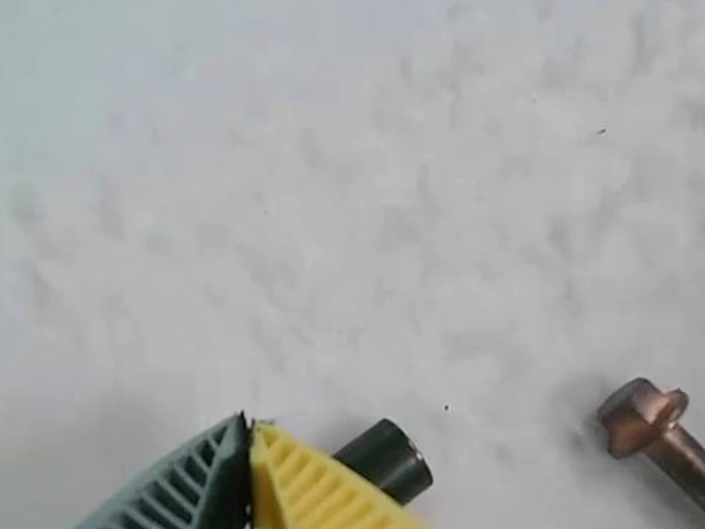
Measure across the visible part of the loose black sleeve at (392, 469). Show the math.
Actual size ≈ 1.8 cm
Endpoints: (360, 436), (418, 495)
Apparent size = √((418 - 360)² + (495 - 436)²) = 83 px
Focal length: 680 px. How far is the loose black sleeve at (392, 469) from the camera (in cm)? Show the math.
Depth = focal length × actual size / apparent size = 680 × 1.8 / 83 = 14.7 cm
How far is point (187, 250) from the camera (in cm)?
18.3
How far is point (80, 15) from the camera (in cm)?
21.3
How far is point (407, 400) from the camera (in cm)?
16.4
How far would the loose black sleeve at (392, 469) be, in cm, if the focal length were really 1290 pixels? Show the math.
Depth = focal length × actual size / apparent size = 1290 × 1.8 / 83 = 28.0 cm
